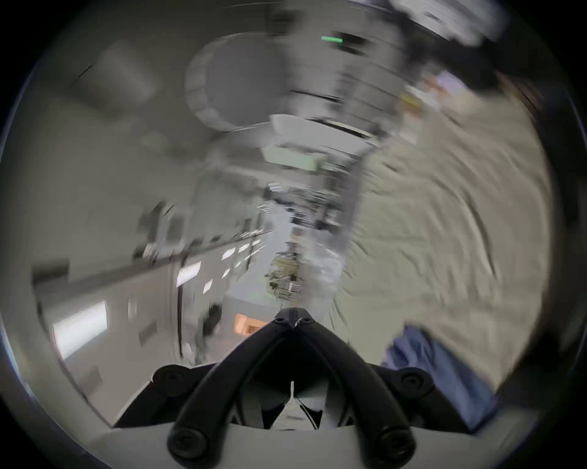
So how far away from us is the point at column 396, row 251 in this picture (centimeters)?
That's 56.6 cm.

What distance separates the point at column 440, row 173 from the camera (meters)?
0.381 m from the camera.

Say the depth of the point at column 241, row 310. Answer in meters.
Approximately 6.994 m.

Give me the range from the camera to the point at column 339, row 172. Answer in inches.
I'd say 160.1 in.

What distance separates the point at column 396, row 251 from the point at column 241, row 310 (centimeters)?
That's roughly 767.3 cm.

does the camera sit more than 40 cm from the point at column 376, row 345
Yes.

